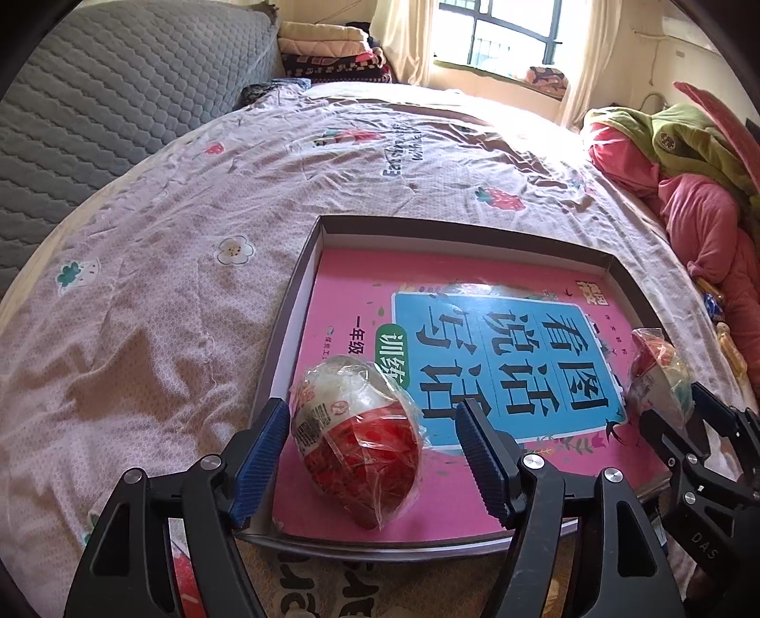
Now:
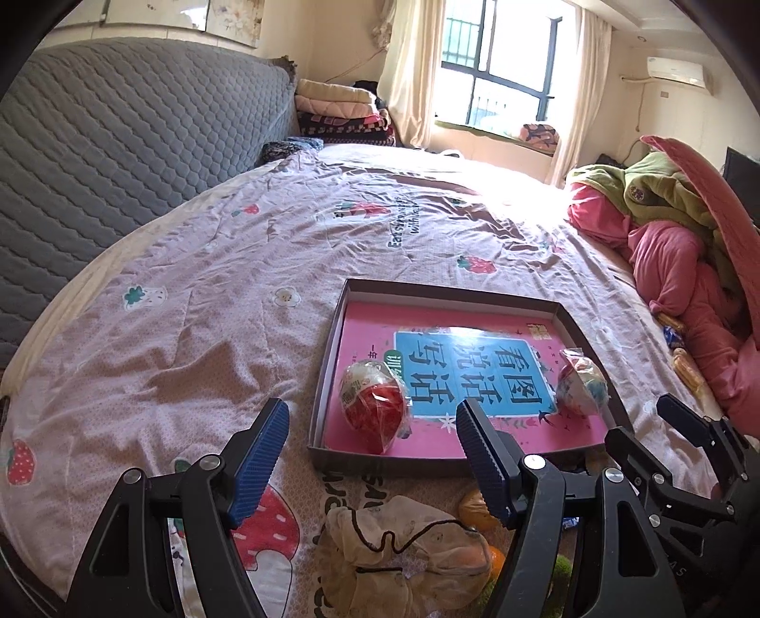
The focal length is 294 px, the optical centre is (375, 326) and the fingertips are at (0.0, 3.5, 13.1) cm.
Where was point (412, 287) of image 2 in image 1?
[417, 224]
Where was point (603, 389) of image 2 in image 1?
[689, 392]
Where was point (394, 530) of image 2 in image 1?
out of view
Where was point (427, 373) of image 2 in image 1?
[446, 365]
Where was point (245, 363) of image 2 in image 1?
[170, 359]
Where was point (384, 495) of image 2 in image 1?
[374, 590]
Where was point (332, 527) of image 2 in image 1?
out of view
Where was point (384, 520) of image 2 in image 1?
out of view
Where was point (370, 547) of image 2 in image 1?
out of view
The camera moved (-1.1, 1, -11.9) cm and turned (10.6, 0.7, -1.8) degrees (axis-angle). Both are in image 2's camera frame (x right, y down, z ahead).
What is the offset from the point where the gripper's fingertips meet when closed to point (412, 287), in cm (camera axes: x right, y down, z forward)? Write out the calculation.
Same point in image 1: (417, 224)
Lens distortion: small
Without the rotation = (417, 224) rotated by (-10.6, -0.7, 1.8) degrees = (414, 283)
Parallax in y = 283 - 287 = -4 px, too small to triangulate
Depth ~ 36.2 cm
Right of the camera = (x - centre x) * depth / focal length = (412 - 375) * 36.2 / 294 = 4.6 cm
Down from the camera = (y - centre y) * depth / focal length = (287 - 326) * 36.2 / 294 = -4.8 cm
Offset = (right, down, depth) - fingertips = (4.6, -4.8, 36.2) - (0.0, 3.5, 13.1) = (4.6, -8.3, 23.1) cm
Between the fingers? no
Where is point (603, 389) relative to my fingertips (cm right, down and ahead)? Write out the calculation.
Same point in image 1: (689, 392)
Lens distortion: too large to triangulate
Depth ~ 21.5 cm
Right of the camera ~ 22.0 cm
Down from the camera ~ 6.0 cm
Offset = (right, down, depth) - fingertips = (22.0, 6.0, 21.5) - (0.0, 3.5, 13.1) = (22.0, 2.5, 8.4) cm
Between the fingers? no
